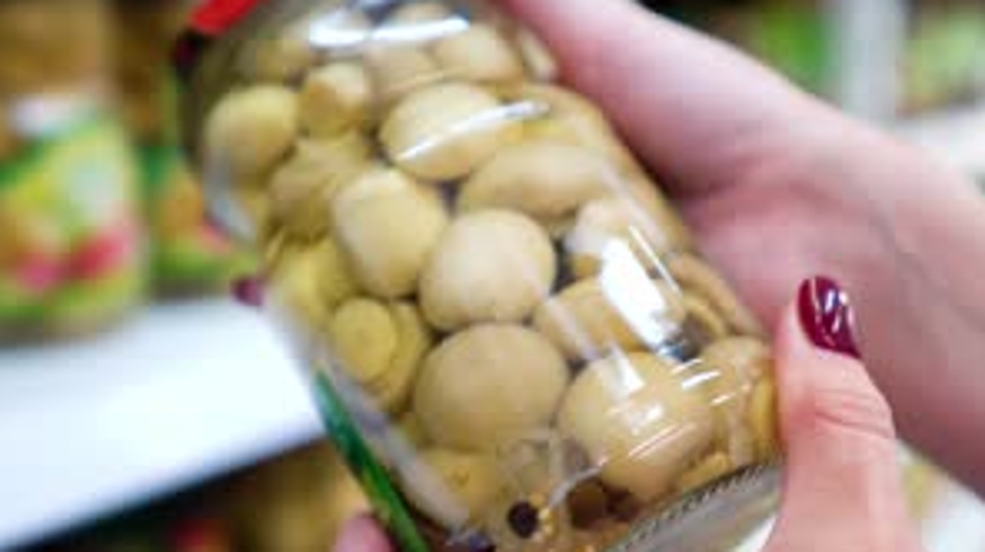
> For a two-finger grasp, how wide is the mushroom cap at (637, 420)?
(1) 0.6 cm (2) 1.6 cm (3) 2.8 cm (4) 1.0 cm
3
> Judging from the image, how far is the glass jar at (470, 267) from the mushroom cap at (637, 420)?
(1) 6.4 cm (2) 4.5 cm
2
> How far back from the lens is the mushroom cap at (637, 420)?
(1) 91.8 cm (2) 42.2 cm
2
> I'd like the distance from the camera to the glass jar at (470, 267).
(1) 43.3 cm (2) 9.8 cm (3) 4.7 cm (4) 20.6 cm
1
